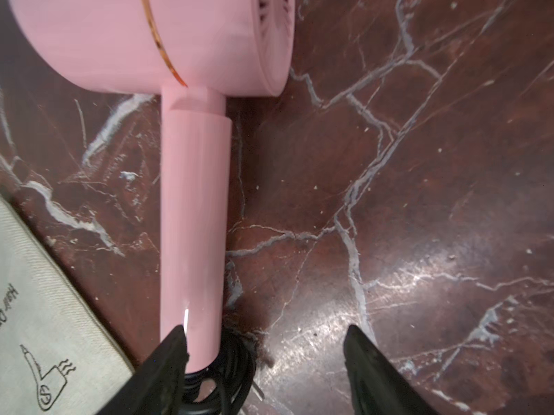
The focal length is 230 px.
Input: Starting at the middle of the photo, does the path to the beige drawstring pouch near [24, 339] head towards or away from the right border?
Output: Away from
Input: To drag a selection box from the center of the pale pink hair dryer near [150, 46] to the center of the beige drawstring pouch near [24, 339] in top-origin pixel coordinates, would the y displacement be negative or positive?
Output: Positive
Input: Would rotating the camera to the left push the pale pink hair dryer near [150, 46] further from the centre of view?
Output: No
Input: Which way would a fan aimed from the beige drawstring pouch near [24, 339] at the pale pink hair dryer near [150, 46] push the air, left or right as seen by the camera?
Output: Right
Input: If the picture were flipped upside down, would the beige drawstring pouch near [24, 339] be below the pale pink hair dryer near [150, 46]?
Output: No
